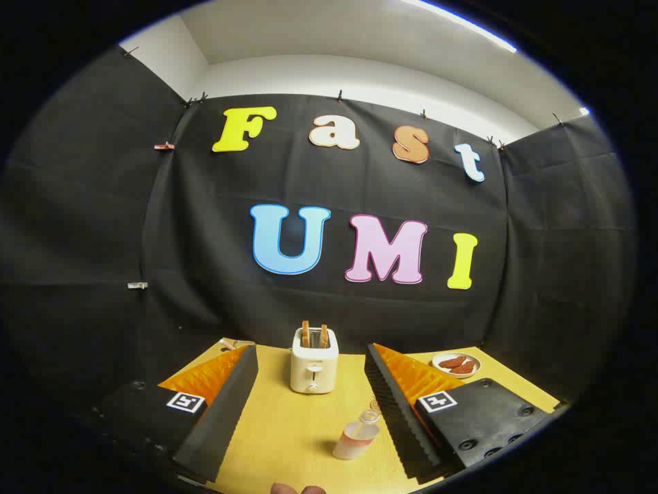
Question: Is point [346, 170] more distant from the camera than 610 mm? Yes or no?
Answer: Yes.

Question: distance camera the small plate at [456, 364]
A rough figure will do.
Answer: 64 cm.

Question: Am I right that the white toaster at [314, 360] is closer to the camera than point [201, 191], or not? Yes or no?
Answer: Yes.

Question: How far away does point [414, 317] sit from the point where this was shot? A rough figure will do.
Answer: 92 cm.

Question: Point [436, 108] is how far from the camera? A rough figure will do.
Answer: 113 cm.

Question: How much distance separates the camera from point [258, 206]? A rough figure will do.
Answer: 87 cm.

